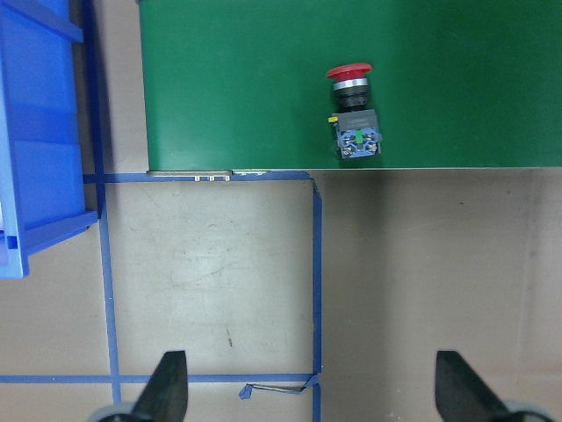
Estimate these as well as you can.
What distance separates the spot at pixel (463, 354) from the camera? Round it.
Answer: 19 inches from the camera.
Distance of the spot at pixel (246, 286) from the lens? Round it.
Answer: That's 18 inches.
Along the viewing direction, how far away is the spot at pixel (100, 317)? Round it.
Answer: The camera is 19 inches from the spot at pixel (100, 317).
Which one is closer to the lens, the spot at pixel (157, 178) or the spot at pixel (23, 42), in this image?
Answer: The spot at pixel (23, 42) is in front.
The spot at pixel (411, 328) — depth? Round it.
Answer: Somewhere near 19 inches.
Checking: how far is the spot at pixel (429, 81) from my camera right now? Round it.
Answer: Estimated at 15 inches.
